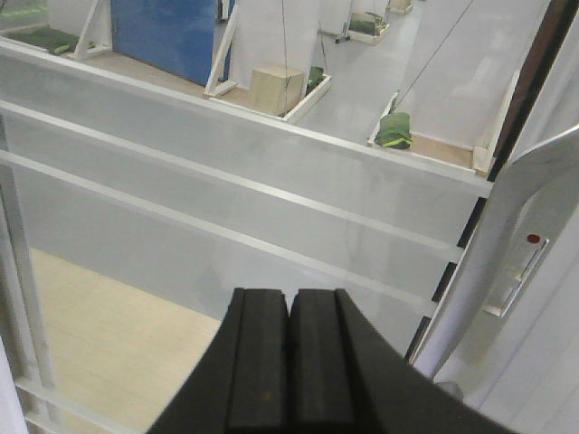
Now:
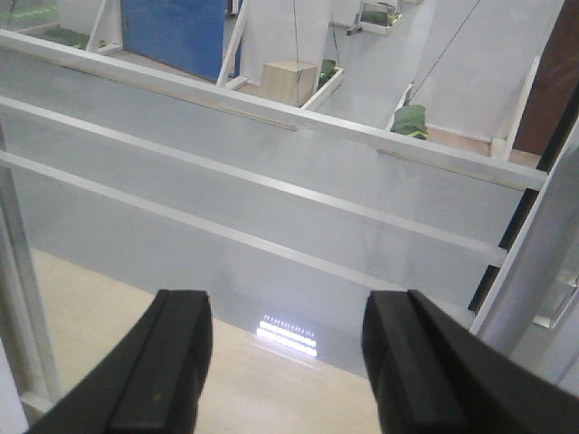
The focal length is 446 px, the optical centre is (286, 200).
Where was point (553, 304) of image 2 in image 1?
[502, 296]
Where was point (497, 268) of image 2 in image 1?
[454, 265]
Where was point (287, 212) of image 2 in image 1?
[272, 214]
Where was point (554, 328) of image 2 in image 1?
[503, 316]
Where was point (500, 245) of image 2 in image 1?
[458, 245]
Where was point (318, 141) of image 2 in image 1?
[301, 150]
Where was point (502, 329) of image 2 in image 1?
[457, 318]
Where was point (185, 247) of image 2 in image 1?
[178, 244]
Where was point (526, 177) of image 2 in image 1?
[480, 186]
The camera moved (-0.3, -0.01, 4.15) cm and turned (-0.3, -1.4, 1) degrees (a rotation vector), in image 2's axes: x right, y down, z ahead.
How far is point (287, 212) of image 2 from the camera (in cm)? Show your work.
Same point in image 1: (272, 214)
Lens distortion: small
With the camera's turn undone = (272, 214) rotated by (0.3, 1.4, -1) degrees = (283, 212)
Shift in x = 283 - 287 = -4 px, too small to triangulate
Estimated depth ≈ 38.8 cm
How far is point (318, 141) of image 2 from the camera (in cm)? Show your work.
Same point in image 1: (301, 150)
Lens distortion: small
With the camera's turn undone = (301, 150) rotated by (0.3, 1.4, -1) degrees = (311, 147)
Shift in x = 311 - 318 = -7 px, too small to triangulate
Estimated depth ≈ 34.9 cm
